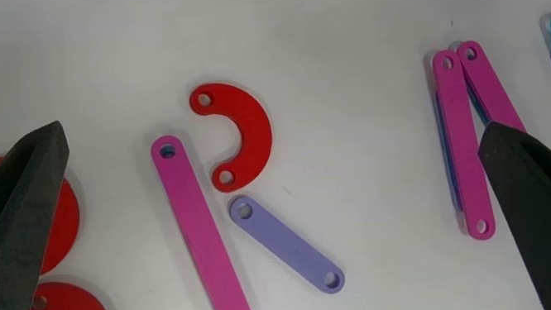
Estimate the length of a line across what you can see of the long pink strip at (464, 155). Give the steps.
Physical size: about 13.0 cm
Opposite edges: (443, 50), (482, 239)
Size in the image = sqrt((482 - 443)^2 + (239 - 50)^2) = 193 px
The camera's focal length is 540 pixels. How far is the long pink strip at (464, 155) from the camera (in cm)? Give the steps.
Distance = focal length * physical size / size in the image = 540 * 13.0 / 193 = 36.4 cm
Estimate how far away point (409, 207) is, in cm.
35.6
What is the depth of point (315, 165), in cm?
34.7
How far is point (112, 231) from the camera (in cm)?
31.9
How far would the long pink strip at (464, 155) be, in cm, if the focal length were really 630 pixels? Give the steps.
Distance = focal length * physical size / size in the image = 630 * 13.0 / 193 = 42.4 cm
